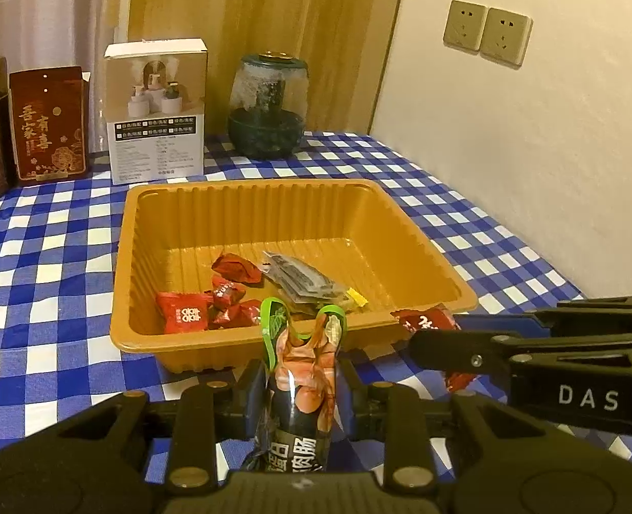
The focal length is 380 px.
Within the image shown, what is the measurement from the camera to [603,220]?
16.37 inches

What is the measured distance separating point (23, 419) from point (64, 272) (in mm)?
167

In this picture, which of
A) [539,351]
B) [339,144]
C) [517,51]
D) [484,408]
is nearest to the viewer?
[484,408]

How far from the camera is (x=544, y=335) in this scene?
157 millimetres

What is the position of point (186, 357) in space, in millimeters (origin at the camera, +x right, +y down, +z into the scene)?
(-88, 68, 243)

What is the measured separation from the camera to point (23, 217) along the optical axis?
0.369 metres

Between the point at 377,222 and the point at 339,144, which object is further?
the point at 339,144

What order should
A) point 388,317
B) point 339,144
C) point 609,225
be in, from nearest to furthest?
1. point 388,317
2. point 609,225
3. point 339,144

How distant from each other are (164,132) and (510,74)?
1.716 feet

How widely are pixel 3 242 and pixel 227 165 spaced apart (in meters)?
0.346

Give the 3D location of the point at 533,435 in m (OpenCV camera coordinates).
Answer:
(0.050, 0.039, 0.069)

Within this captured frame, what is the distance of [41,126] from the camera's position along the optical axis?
1.283 feet

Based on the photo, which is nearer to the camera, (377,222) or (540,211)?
(377,222)

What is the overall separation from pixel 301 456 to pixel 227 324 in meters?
0.172

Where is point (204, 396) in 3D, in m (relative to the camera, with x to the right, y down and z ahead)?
(-0.029, 0.036, 0.091)

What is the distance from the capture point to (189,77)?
0.430 m

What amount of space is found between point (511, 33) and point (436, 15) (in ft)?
0.571

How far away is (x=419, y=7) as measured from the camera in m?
0.612

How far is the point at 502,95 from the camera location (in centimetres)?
52.0

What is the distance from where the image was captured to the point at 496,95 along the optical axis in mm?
530

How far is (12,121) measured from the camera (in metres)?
0.364

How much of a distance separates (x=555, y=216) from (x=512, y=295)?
0.561 ft
